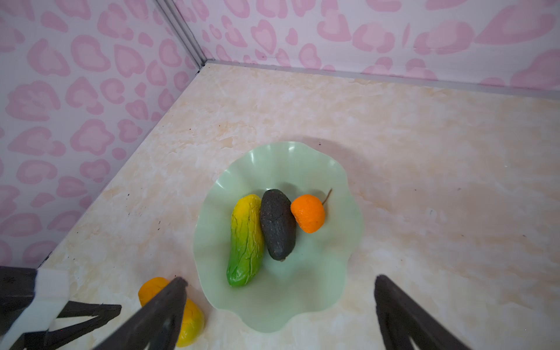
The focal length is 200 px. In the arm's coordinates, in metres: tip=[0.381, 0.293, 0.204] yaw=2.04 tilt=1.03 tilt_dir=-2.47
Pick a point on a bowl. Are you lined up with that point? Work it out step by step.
Bowl: at (294, 286)
Going straight down, the gripper lands at: (318, 293)
Gap right in the picture ≈ -0.032 m
Gap up in the picture ≈ 0.008 m
Picture right, in the arm's axes = (cos(yaw), sin(yaw)) = (cos(2.04), sin(2.04)) = (-0.452, 0.892)
Picture up, in the arm's axes = (-sin(yaw), cos(yaw)) = (-0.892, -0.452)
Move = gap right · picture right + gap up · picture up = -0.032 · (-0.452, 0.892) + 0.008 · (-0.892, -0.452) = (0.007, -0.032) m
Target = tip + move = (0.381, 0.293) + (0.007, -0.032) = (0.388, 0.261) m
Distance to move = √(0.007² + (-0.032)²) = 0.033 m
Lined up (within 0.02 m)? 0.033 ≥ 0.02, so no
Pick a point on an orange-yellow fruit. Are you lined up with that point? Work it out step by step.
Orange-yellow fruit: at (308, 210)
Going straight down, the gripper lands at: (318, 293)
Gap right in the picture ≈ -0.004 m
Gap up in the picture ≈ 0.088 m
Picture right, in the arm's axes = (cos(yaw), sin(yaw)) = (cos(2.04), sin(2.04)) = (-0.452, 0.892)
Picture up, in the arm's axes = (-sin(yaw), cos(yaw)) = (-0.892, -0.452)
Move = gap right · picture right + gap up · picture up = -0.004 · (-0.452, 0.892) + 0.088 · (-0.892, -0.452) = (-0.077, -0.043) m
Target = tip + move = (0.381, 0.293) + (-0.077, -0.043) = (0.304, 0.250) m
Distance to move = √((-0.077)² + (-0.043)²) = 0.088 m
Lined up (within 0.02 m)? 0.088 ≥ 0.02, so no
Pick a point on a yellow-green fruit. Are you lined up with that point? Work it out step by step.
Yellow-green fruit: at (248, 239)
Going straight down, the gripper lands at: (318, 293)
Gap right in the picture ≈ -0.086 m
Gap up in the picture ≈ 0.059 m
Picture right, in the arm's axes = (cos(yaw), sin(yaw)) = (cos(2.04), sin(2.04)) = (-0.452, 0.892)
Picture up, in the arm's axes = (-sin(yaw), cos(yaw)) = (-0.892, -0.452)
Move = gap right · picture right + gap up · picture up = -0.086 · (-0.452, 0.892) + 0.059 · (-0.892, -0.452) = (-0.014, -0.103) m
Target = tip + move = (0.381, 0.293) + (-0.014, -0.103) = (0.367, 0.190) m
Distance to move = √((-0.014)² + (-0.103)²) = 0.104 m
Lined up (within 0.02 m)? 0.104 ≥ 0.02, so no
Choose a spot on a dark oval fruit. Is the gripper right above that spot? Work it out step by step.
Dark oval fruit: at (277, 216)
Going straight down, the gripper lands at: (318, 293)
Gap right in the picture ≈ -0.045 m
Gap up in the picture ≈ 0.084 m
Picture right, in the arm's axes = (cos(yaw), sin(yaw)) = (cos(2.04), sin(2.04)) = (-0.452, 0.892)
Picture up, in the arm's axes = (-sin(yaw), cos(yaw)) = (-0.892, -0.452)
Move = gap right · picture right + gap up · picture up = -0.045 · (-0.452, 0.892) + 0.084 · (-0.892, -0.452) = (-0.055, -0.078) m
Target = tip + move = (0.381, 0.293) + (-0.055, -0.078) = (0.326, 0.215) m
Distance to move = √((-0.055)² + (-0.078)²) = 0.095 m
Lined up (within 0.02 m)? 0.095 ≥ 0.02, so no
